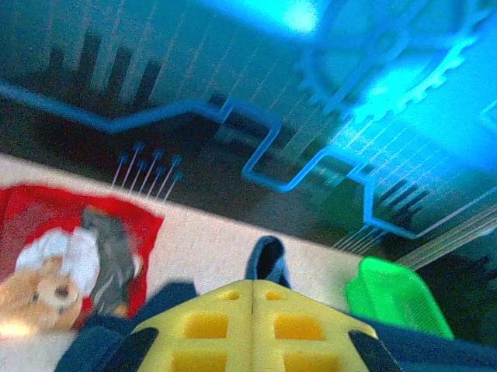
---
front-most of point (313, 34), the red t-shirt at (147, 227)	point (313, 34)
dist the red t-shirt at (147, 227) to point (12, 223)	20.0 cm
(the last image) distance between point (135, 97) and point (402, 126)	49.0 cm
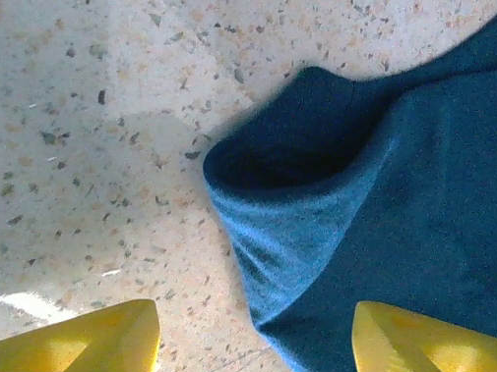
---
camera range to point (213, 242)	12.2 cm
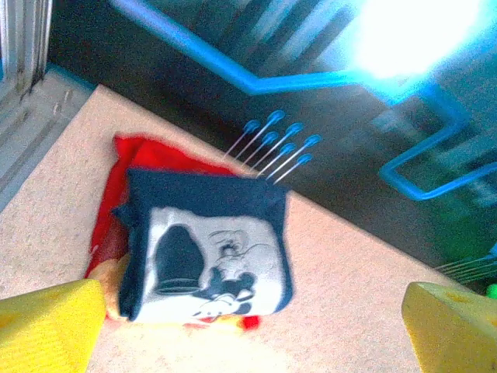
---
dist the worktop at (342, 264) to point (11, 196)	52.3 cm
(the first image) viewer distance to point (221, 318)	7.0 cm
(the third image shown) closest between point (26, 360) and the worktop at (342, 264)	point (26, 360)
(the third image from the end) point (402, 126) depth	58.1 cm
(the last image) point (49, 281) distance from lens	31.1 cm
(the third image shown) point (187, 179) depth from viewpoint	39.0 cm
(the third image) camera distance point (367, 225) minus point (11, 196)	31.2 cm
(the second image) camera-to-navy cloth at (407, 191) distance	14.1 cm
